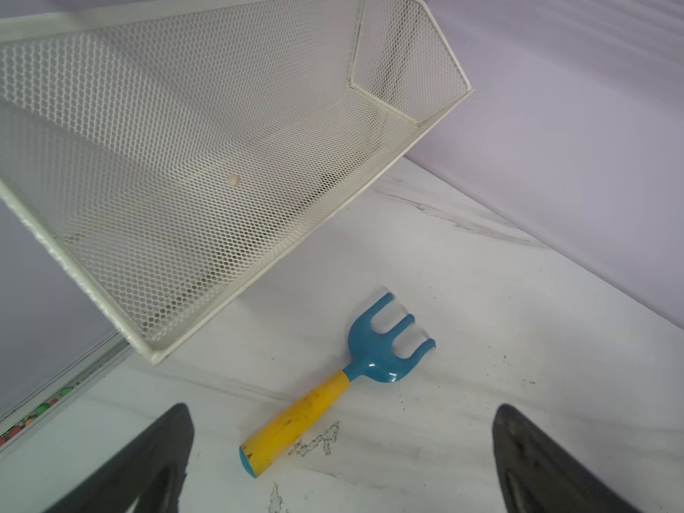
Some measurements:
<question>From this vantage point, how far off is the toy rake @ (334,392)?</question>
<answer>26.7 centimeters.</answer>
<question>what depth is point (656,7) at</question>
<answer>29.9 centimeters.</answer>
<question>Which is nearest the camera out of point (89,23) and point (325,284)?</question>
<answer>Point (89,23).</answer>
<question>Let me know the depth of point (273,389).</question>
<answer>27.8 centimeters.</answer>
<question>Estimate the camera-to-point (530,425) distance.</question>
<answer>8.3 centimeters.</answer>
